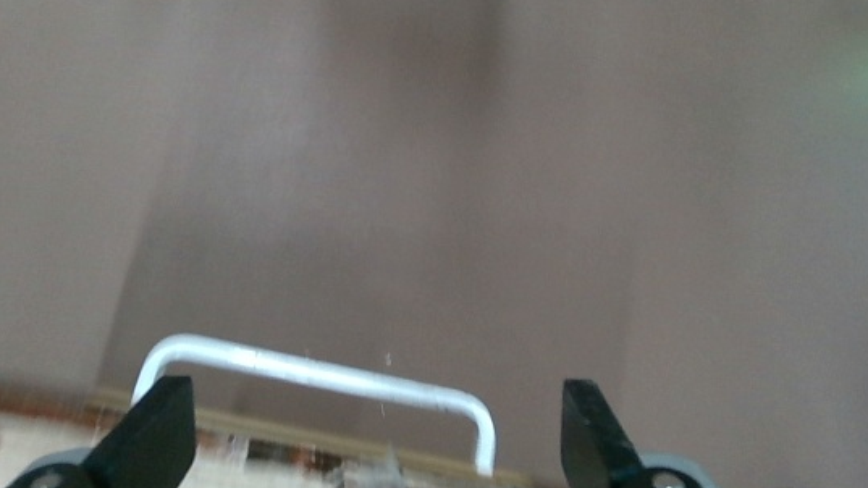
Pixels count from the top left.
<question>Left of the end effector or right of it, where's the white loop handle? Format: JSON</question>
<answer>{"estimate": "left"}</answer>
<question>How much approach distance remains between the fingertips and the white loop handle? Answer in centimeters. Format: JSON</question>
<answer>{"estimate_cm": 24.6}</answer>
